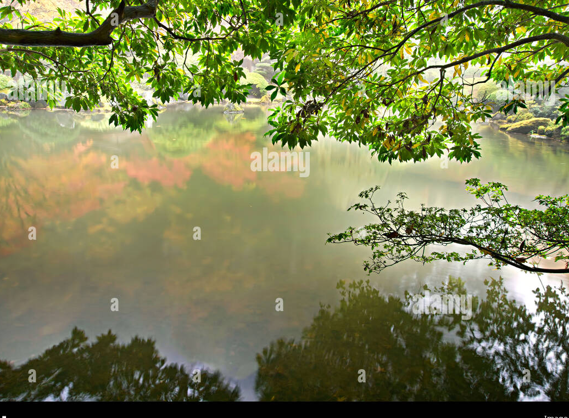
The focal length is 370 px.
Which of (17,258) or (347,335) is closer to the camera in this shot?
(347,335)

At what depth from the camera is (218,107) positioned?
3796cm

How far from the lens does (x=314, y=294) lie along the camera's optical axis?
6.20m

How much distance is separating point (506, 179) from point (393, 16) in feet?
34.5

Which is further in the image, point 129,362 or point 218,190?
point 218,190

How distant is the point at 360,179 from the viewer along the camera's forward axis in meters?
12.9

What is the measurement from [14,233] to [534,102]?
32628 mm

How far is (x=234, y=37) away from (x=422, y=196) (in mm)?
7927

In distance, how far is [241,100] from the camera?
4.78 m

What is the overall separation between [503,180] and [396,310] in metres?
9.81

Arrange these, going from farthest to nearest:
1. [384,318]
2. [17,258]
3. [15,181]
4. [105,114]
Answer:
[105,114] > [15,181] > [17,258] > [384,318]

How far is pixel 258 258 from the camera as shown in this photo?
739cm

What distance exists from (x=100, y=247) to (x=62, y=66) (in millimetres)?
3619

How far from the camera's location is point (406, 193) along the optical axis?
10.9m

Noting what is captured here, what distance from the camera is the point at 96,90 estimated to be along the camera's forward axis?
5.55m

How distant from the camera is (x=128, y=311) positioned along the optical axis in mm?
5596

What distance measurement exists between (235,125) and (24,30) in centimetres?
2295

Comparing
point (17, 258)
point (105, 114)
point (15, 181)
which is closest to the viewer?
point (17, 258)

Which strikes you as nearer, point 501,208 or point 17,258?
point 501,208

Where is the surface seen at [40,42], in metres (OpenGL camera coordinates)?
(-2.05, 1.40, -3.02)

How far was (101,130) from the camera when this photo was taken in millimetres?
20806

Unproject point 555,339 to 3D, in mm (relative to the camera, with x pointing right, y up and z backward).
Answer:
(3631, -1744, -5135)

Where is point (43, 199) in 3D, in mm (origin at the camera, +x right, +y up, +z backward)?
(-6584, 275, -10046)
